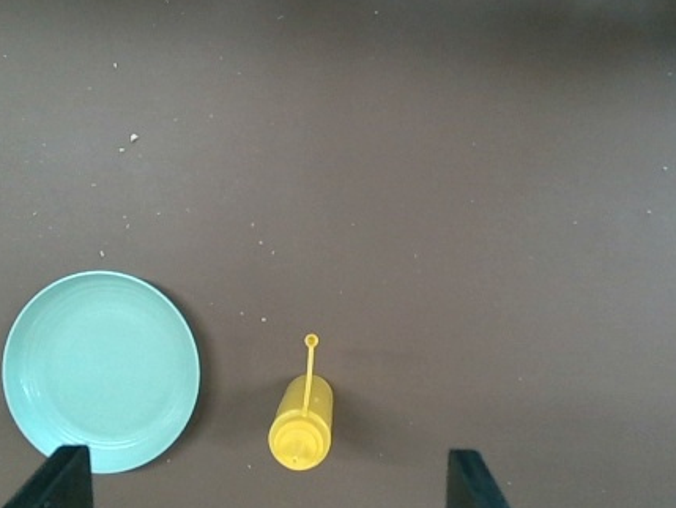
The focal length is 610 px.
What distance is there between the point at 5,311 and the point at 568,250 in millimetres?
574

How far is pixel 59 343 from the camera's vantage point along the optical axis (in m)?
0.607

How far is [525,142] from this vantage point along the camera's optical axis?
610 millimetres

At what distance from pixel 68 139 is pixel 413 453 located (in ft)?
1.552

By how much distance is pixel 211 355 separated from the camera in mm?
614

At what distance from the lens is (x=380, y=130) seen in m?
0.611

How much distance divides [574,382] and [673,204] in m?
0.201

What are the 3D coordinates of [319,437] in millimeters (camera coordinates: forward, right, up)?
(465, -15, -139)

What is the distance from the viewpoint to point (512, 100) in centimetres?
61.0

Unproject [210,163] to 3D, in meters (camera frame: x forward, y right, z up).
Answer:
(0.613, -0.130, 0.092)

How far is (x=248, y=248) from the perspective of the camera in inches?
24.13

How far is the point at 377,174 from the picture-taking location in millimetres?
611

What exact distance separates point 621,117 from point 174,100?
44.9 cm

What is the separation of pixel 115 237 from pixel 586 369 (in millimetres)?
489

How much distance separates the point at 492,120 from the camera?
61.0 cm

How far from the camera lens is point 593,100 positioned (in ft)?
1.999

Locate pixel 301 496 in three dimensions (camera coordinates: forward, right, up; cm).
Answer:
(61.3, -3.7, -24.2)

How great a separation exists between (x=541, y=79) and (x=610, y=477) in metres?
0.398
